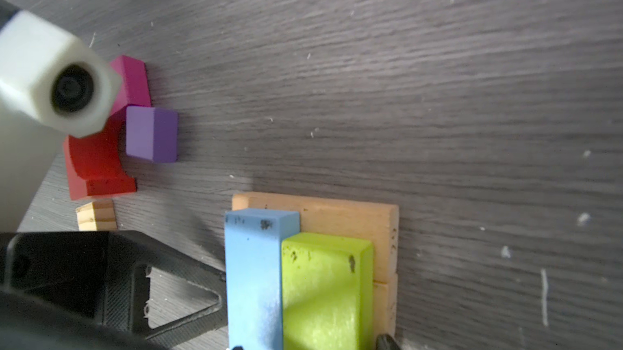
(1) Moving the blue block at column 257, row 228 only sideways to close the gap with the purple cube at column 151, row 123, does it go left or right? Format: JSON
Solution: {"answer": "left"}
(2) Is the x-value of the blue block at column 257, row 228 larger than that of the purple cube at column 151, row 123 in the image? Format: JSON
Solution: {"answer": "yes"}
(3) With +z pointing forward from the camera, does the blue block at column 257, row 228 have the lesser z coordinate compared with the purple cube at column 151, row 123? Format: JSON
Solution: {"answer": "yes"}
